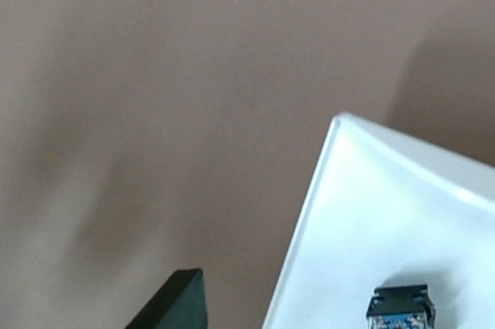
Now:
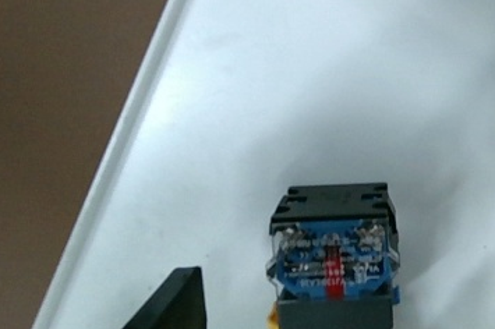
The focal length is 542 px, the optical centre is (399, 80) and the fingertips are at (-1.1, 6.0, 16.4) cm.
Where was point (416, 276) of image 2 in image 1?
out of view
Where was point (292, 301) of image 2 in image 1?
out of view
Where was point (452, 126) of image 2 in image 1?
[459, 254]
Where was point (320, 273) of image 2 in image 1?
out of view
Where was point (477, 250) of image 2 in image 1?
[483, 318]
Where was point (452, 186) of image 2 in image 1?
[464, 284]
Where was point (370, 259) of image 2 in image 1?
out of view
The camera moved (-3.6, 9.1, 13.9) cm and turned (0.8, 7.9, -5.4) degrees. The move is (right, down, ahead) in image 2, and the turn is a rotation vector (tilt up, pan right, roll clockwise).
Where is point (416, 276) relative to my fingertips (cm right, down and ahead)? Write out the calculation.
Same point in image 1: out of view, so can't triangulate
Estimated depth: about 18.9 cm
Right of the camera = (x - centre x) * depth / focal length = (416 - 399) * 18.9 / 542 = 0.6 cm
Down from the camera = (y - centre y) * depth / focal length = (276 - 80) * 18.9 / 542 = 6.8 cm
Offset = (right, down, depth) - fingertips = (0.6, 6.8, 18.9) - (-1.1, 6.0, 16.4) = (1.7, 0.8, 2.5) cm
Would closing now pinch that exact spot? no
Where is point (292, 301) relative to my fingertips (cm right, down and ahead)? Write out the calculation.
Same point in image 1: out of view, so can't triangulate
Estimated depth: about 15.6 cm
Right of the camera = (x - centre x) * depth / focal length = (292 - 399) * 15.6 / 542 = -3.1 cm
Down from the camera = (y - centre y) * depth / focal length = (301 - 80) * 15.6 / 542 = 6.4 cm
Offset = (right, down, depth) - fingertips = (-3.1, 6.4, 15.6) - (-1.1, 6.0, 16.4) = (-2.0, 0.4, -0.8) cm
Would closing now pinch that exact spot? maybe
